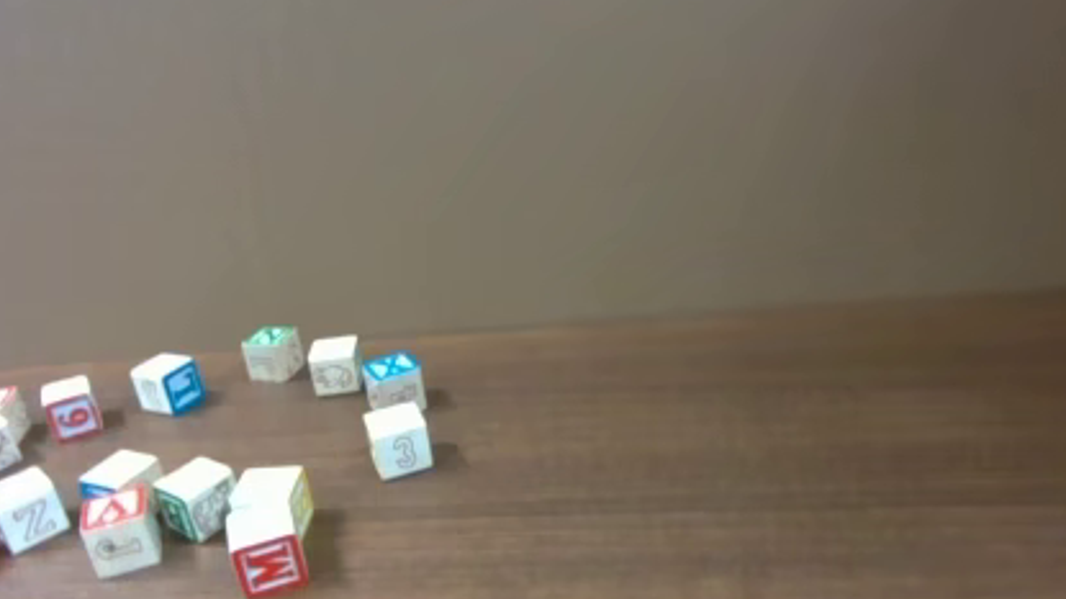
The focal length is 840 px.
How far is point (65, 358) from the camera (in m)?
0.67
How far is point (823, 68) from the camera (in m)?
0.55
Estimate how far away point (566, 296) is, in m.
0.63
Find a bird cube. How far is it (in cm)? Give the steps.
Position in the image: (21, 505)
Opposite edges: (10, 480), (40, 540)
Size in pixels = sqrt((40 - 10)**2 + (540 - 480)**2) = 67 px
Real size ~ 3.5 cm
Depth = focal length * real size / size in pixels = 840 * 3.5 / 67 = 43.9 cm
